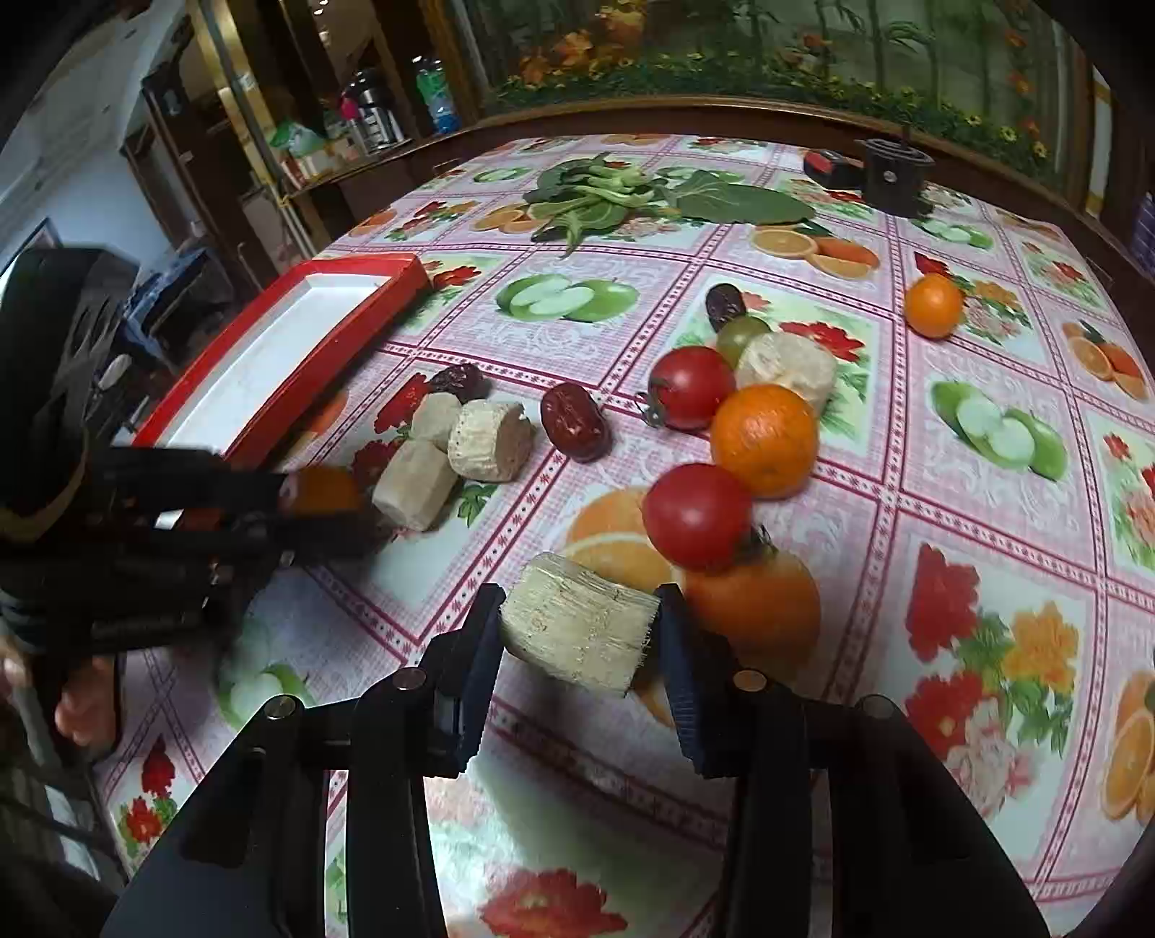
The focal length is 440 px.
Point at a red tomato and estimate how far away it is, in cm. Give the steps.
Pixel: (695, 512)
Opposite edges: (642, 516), (751, 516)
Size in pixels = 751 - 642 = 109 px
Actual size: about 3.1 cm
Distance = focal length * actual size / size in pixels = 440 * 3.1 / 109 = 12.5 cm
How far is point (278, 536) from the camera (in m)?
0.121
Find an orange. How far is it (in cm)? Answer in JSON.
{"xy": [764, 431], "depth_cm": 12.0}
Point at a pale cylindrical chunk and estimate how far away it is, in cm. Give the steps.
Pixel: (415, 486)
Opposite edges: (394, 522), (437, 448)
Size in pixels = sqrt((437 - 394)^2 + (522 - 448)^2) = 86 px
Actual size: about 3.1 cm
Distance = focal length * actual size / size in pixels = 440 * 3.1 / 86 = 15.9 cm
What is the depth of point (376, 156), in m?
1.175
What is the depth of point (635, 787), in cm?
10.0
